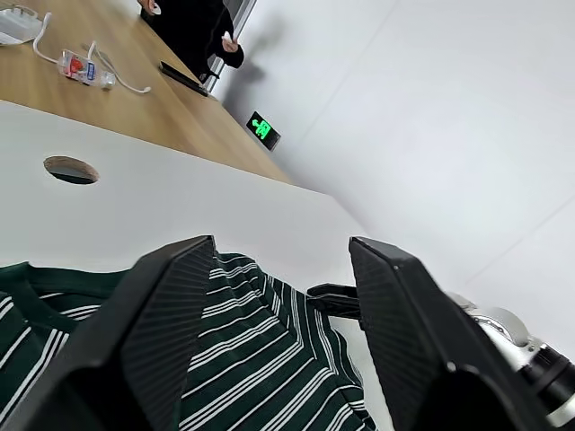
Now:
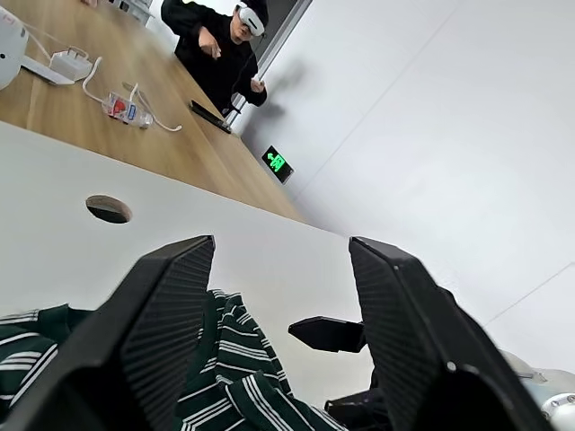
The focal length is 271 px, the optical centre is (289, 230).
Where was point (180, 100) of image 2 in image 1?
[147, 61]
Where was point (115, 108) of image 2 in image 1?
[71, 67]
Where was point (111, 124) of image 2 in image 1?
[70, 86]
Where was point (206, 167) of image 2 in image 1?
[182, 130]
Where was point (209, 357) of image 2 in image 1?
hidden
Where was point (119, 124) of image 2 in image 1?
[78, 85]
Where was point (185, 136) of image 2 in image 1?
[156, 97]
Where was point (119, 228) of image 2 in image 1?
[84, 189]
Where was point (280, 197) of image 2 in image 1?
[268, 161]
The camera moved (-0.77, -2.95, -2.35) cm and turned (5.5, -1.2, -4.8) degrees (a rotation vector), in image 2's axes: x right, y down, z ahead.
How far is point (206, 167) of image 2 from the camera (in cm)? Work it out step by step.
Same point in image 1: (182, 130)
Lens distortion: small
Without the rotation = (182, 130) rotated by (-5.5, 1.2, 4.8) degrees = (199, 151)
Parallax in y = 151 - 167 = -16 px
Pixels from centre = 151 - 230 = -79 px
Depth = (focal length * move down - pixels from centre * move ahead) / parallax = (271 * (-2.95) - (-79) * (-2.35)) / (-16) = (-799.45 - 185.65) / (-16) = -985.1 / (-16) = 61.6 cm
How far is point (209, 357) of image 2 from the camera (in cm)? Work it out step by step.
Same point in image 1: hidden, so can't triangulate
Depth by eye ≈ 25.2 cm
